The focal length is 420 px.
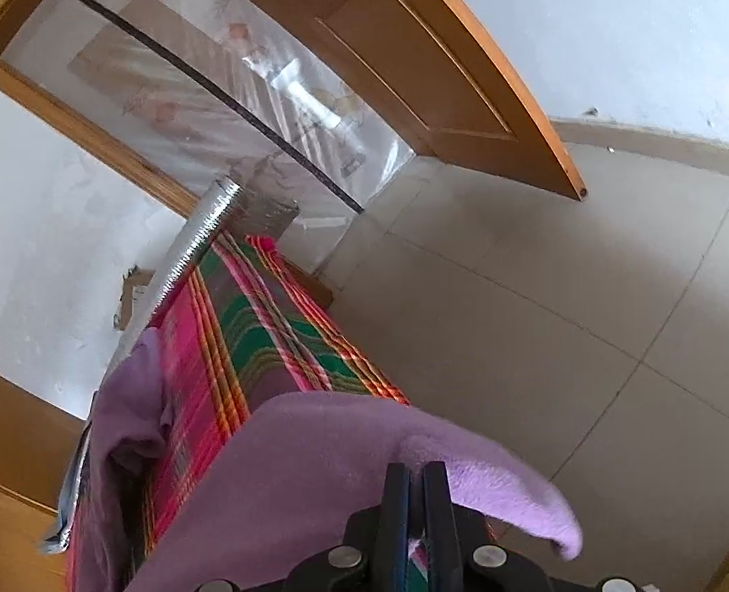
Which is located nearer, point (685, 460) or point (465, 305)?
point (685, 460)

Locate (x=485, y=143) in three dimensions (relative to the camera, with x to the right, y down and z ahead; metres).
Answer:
(0.370, -0.504, 1.240)

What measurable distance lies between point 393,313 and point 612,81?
0.997 m

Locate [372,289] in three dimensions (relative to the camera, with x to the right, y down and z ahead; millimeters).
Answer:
(29, -24, 1559)

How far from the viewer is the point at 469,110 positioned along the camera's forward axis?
112.5 centimetres

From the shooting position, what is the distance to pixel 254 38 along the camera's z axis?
59.60 inches

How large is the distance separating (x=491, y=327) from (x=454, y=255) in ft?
1.148

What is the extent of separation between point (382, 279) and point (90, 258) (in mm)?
1112

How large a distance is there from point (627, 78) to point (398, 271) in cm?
99.9

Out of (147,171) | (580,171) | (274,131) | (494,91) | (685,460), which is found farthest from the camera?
(274,131)

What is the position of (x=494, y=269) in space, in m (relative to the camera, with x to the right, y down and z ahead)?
(0.369, -0.081, 1.158)

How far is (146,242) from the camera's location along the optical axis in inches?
53.88

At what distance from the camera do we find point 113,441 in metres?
0.272

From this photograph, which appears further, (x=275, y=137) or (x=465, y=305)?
(x=275, y=137)

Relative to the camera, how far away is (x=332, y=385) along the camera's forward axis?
0.254 m

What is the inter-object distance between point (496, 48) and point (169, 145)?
131.5cm

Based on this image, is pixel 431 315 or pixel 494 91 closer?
pixel 494 91

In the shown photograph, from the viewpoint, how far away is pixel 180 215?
1.398 metres

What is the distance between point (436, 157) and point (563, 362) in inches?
47.12

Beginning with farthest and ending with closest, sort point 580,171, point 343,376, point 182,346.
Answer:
point 580,171 > point 182,346 > point 343,376

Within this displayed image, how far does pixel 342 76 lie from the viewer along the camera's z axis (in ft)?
5.394

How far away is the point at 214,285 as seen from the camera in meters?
0.447

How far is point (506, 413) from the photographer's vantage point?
878 mm
